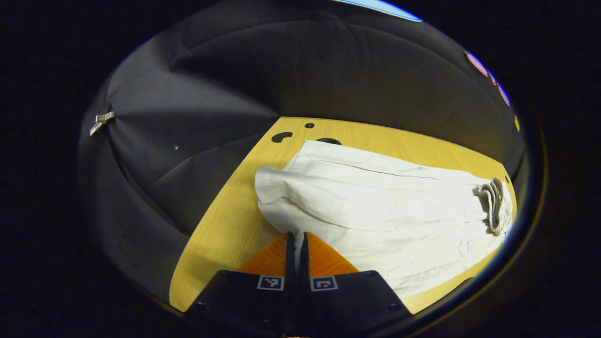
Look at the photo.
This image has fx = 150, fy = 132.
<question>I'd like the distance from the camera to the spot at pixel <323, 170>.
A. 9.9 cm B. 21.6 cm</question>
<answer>B. 21.6 cm</answer>
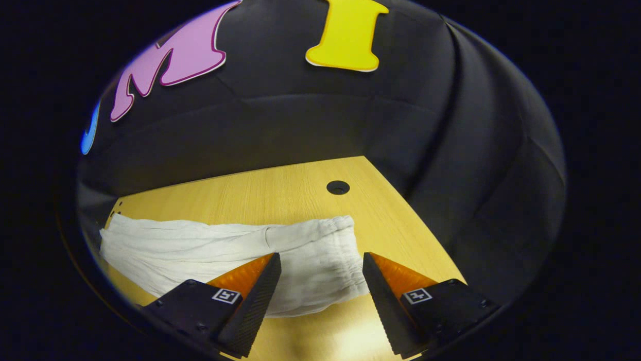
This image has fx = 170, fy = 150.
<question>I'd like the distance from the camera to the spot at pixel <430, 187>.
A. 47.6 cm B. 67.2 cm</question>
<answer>A. 47.6 cm</answer>
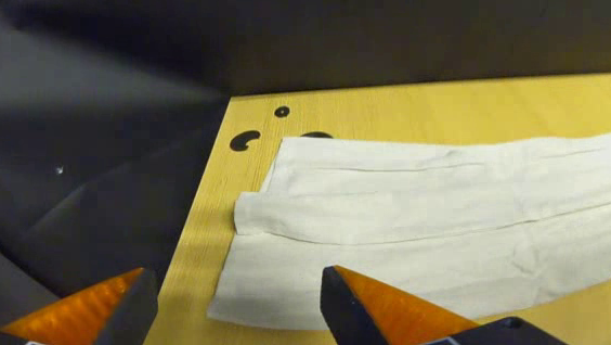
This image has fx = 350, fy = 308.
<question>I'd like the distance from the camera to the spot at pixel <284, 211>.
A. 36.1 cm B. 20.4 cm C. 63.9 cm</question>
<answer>A. 36.1 cm</answer>
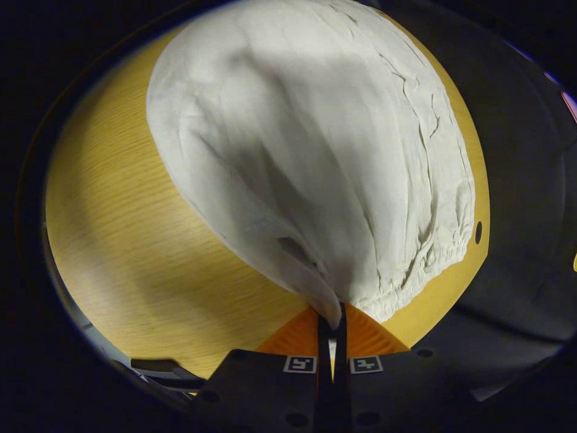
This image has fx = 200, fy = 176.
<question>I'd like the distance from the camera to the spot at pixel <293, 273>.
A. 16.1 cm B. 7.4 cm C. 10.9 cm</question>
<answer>C. 10.9 cm</answer>
